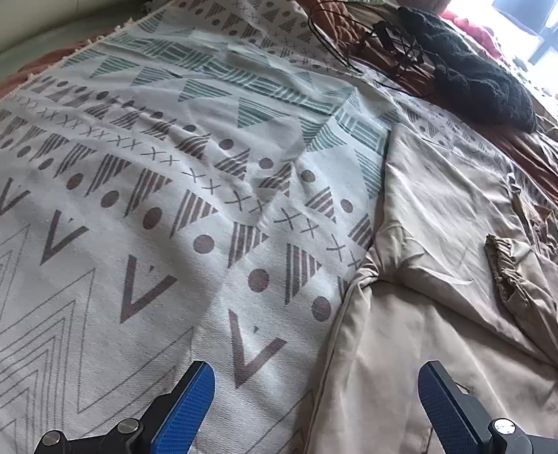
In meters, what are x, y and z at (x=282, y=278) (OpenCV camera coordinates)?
(0.002, 0.035, 0.202)

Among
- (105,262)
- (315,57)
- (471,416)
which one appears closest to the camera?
(471,416)

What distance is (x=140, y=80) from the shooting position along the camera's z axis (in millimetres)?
336

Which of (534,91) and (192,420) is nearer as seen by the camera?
(192,420)

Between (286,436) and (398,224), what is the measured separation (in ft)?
0.652

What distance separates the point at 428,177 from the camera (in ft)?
1.205

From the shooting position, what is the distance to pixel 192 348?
0.153 meters

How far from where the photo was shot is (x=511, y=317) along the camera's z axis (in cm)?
25.7

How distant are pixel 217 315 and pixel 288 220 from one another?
9.9 centimetres

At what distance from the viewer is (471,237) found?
1.072ft

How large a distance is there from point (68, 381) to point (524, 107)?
1.107 metres

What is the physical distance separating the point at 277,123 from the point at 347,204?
13.1 cm

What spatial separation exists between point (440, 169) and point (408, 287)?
23.9 cm

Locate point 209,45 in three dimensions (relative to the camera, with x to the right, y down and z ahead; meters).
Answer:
(-0.123, -0.313, 0.431)

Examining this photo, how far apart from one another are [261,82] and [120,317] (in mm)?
372

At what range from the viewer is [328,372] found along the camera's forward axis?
0.154 meters

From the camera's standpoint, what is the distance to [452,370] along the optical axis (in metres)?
0.181

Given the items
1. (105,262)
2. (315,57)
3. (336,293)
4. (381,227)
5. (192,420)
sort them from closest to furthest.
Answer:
(192,420), (105,262), (336,293), (381,227), (315,57)

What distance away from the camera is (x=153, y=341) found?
154mm

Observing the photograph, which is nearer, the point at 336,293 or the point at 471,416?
the point at 471,416

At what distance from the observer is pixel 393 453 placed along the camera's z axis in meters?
0.137

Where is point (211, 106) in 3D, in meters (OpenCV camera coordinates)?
(-0.080, -0.143, 0.325)
